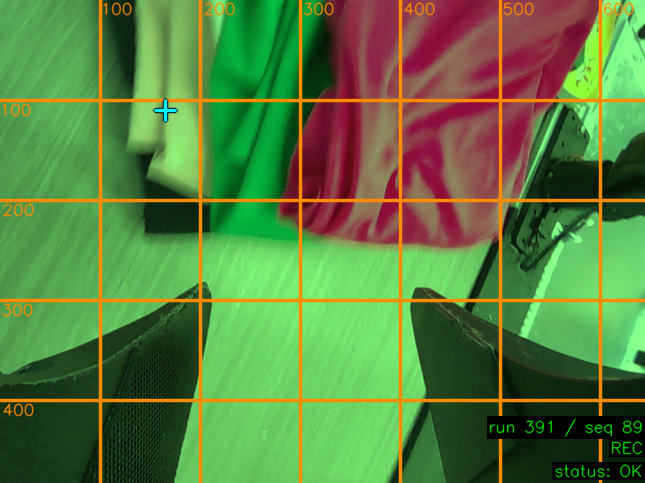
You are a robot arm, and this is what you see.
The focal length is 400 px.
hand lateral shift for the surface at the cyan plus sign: 7.7 centimetres left
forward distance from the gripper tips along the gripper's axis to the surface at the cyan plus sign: 10.1 centimetres
